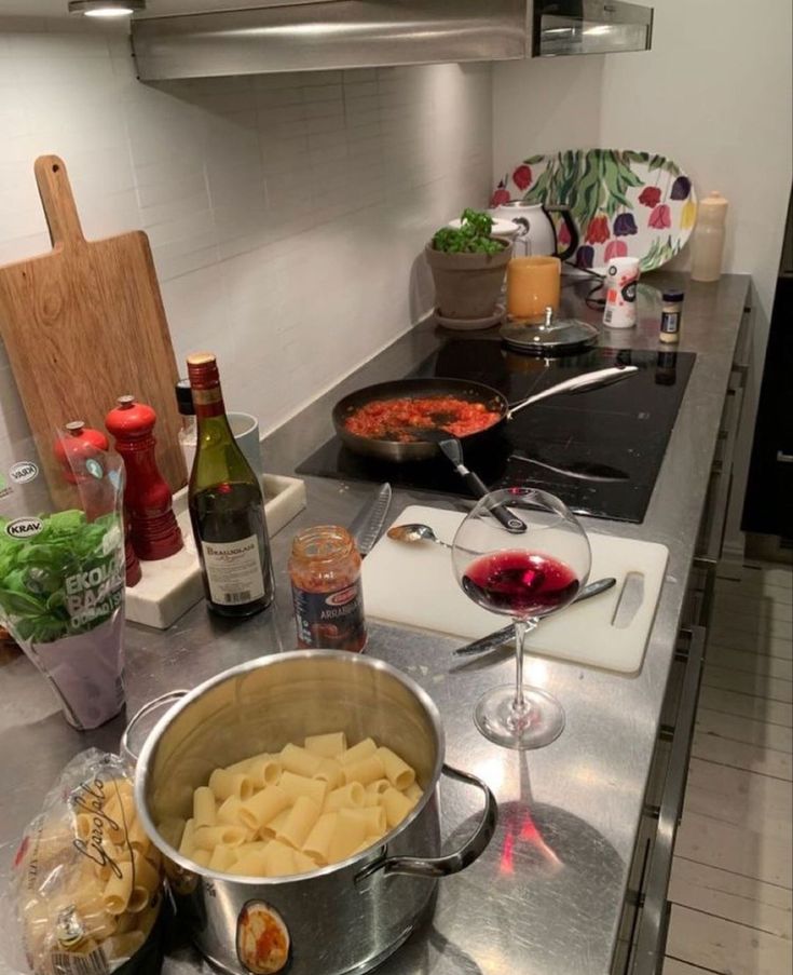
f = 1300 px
**closer one? the dark glass bottle located at (227, 505) / the floral decorative plate**
The dark glass bottle, I think.

**What depth does the camera see the frying pan at? No need to be exact.**
Maybe 1.8 m.

**For a 0.099 m opening, is the dark glass bottle located at (227, 505) narrow enough? Reply YES or NO.**
YES.

**How wide is the wine glass where the fingers would close on it? No need to be exact.**
It's about 0.1 m across.

**Estimate the actual length of the dark glass bottle located at (227, 505). No need to be exact.**
Around 0.3 m, longest side.

**How far does the frying pan extend at its longest? No need to be exact.**
0.4 m, roughly.

